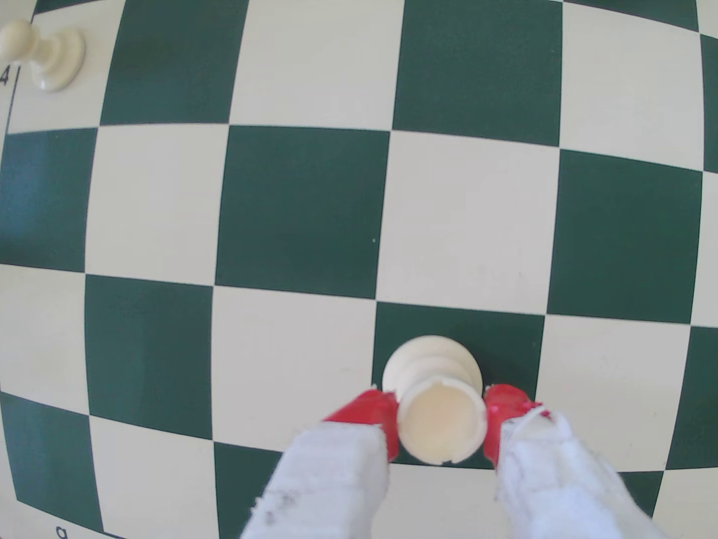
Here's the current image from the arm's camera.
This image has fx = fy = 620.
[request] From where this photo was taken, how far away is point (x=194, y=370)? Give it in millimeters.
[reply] 135 mm
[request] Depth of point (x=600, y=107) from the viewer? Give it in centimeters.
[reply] 12.3 cm
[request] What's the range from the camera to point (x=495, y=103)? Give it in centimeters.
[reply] 12.5 cm
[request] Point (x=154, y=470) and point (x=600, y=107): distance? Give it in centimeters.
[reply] 13.6 cm
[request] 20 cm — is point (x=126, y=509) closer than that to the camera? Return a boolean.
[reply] True
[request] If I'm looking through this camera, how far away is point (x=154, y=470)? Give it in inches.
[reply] 5.4 in
